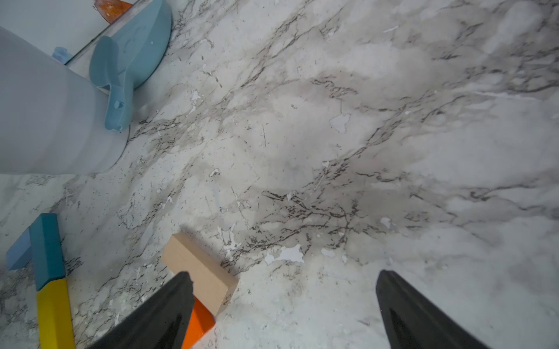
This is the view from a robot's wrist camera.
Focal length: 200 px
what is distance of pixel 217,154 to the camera Roughly 200 millimetres.
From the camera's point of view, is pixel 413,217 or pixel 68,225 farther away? Pixel 68,225 is more distant.
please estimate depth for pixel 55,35 345 millimetres.
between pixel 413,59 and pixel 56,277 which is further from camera Pixel 56,277 is the more distant one.
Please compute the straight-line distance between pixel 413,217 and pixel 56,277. It's about 395 millimetres.
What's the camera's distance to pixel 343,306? Pixel 343,306 sits about 138 millimetres away.
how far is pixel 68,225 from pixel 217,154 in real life Around 250 millimetres.
